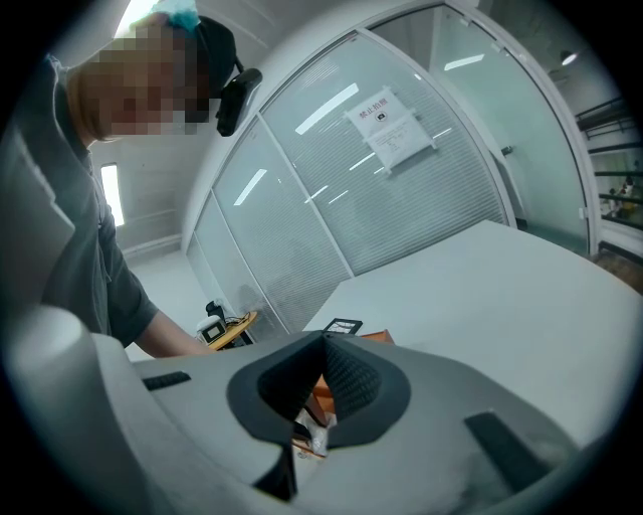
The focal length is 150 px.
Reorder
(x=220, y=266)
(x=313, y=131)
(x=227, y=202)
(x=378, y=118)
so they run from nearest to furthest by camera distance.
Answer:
(x=378, y=118) → (x=313, y=131) → (x=227, y=202) → (x=220, y=266)

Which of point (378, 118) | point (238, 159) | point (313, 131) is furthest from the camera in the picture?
point (238, 159)

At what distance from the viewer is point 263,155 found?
1.109 meters

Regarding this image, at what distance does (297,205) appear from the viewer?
3.627ft

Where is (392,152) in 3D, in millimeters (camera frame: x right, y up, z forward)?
(397, 579, 718)

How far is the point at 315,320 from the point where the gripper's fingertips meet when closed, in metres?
0.659

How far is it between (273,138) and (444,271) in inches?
55.22

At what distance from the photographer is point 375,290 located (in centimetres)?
67.0

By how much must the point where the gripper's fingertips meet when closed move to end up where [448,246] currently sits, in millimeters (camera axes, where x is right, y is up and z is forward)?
(614, 90, 498)

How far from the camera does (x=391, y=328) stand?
390mm

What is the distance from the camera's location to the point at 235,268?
178.1 cm

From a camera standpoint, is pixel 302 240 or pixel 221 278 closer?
pixel 302 240

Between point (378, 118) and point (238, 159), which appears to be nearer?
point (378, 118)

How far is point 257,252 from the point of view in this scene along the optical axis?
1483 mm

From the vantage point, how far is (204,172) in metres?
1.555

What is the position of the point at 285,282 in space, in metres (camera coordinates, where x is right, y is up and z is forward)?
(-0.349, -0.264, 1.415)

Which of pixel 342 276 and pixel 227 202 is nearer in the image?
pixel 342 276

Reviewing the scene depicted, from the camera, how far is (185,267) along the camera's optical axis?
2.675 meters

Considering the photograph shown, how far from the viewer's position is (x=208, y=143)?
4.549 ft

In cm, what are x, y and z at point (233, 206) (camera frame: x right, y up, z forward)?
(-96.0, 51.8, 146.5)

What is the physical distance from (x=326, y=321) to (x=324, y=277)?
564 millimetres

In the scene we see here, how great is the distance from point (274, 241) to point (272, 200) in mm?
361

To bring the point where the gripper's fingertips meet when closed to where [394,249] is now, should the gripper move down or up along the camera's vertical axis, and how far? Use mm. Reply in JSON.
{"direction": "up", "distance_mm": 82}

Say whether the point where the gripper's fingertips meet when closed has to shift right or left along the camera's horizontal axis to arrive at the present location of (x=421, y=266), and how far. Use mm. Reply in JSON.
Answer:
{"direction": "right", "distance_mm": 458}

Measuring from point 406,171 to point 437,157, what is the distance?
19.7 centimetres

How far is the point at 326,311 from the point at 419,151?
1.007 m

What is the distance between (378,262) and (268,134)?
1323 millimetres
